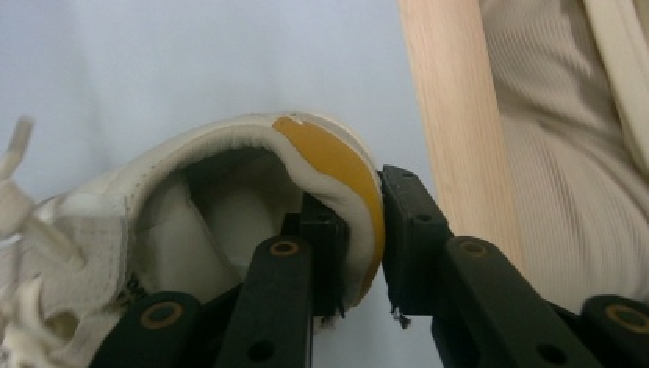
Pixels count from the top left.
how far away is point 268,185 from the camera in this shot
I need it in mm. -> 121 mm.
Give the depth of point 493,190 relative to the camera. I need it in mm. -> 162 mm.
Compute the norm of the vector from point 532,227 to point 593,171. I need it in mm. -> 50 mm.
